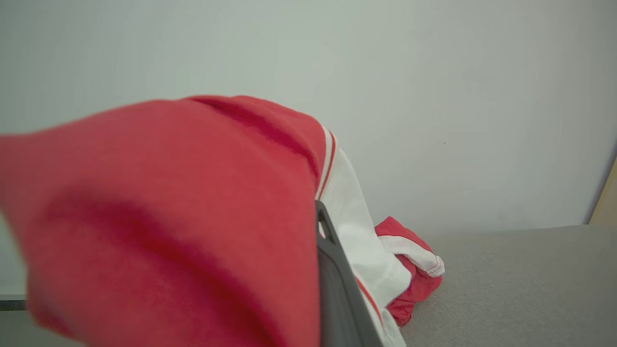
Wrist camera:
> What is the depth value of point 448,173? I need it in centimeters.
78.0 centimeters
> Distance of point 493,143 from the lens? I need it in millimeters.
774 millimeters
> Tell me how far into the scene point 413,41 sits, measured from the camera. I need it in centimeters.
62.9 centimeters
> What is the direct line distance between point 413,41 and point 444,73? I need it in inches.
5.5 inches
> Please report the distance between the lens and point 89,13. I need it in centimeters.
49.0 centimeters
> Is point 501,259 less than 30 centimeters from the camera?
no
